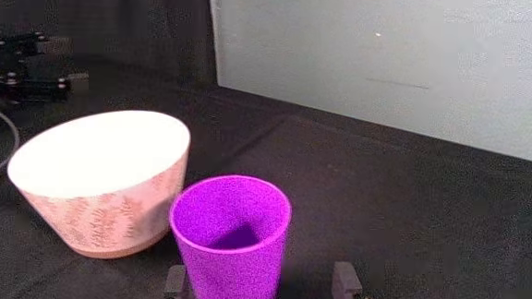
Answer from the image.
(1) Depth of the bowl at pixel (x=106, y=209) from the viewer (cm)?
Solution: 23.5 centimeters.
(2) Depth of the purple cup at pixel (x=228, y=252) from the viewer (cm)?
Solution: 16.8 centimeters.
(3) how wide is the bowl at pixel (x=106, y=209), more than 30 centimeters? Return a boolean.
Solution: False
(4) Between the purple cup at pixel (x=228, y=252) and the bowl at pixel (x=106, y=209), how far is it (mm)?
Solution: 105 millimeters.
